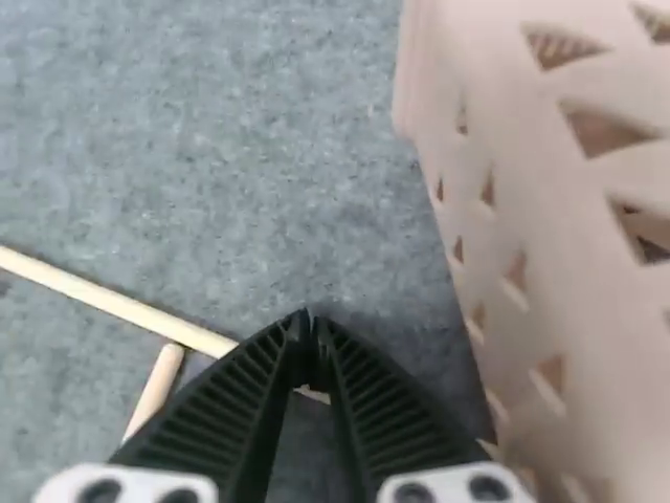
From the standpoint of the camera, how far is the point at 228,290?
5.25 inches

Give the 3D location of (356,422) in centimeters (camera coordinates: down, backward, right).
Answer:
(3.2, -8.9, 0.2)

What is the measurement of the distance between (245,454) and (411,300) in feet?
0.211

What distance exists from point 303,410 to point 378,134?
0.285 feet

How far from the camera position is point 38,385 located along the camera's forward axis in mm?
125

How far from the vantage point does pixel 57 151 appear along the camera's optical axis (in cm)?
15.4

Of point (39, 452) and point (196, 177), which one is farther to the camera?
point (196, 177)

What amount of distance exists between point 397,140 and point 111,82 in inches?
3.98

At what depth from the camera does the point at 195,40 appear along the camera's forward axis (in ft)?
0.558

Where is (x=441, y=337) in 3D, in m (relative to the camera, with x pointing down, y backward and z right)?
(0.023, -0.126, 0.026)

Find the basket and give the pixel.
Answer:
[544,219]

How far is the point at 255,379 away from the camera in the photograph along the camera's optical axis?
101 mm

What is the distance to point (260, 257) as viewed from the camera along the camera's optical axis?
13.7cm

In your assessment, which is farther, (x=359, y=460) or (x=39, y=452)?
(x=39, y=452)

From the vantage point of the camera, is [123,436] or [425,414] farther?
[123,436]

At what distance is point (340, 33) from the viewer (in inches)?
6.65

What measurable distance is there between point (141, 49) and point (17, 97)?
0.046 metres

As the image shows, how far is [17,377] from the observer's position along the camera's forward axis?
0.414ft
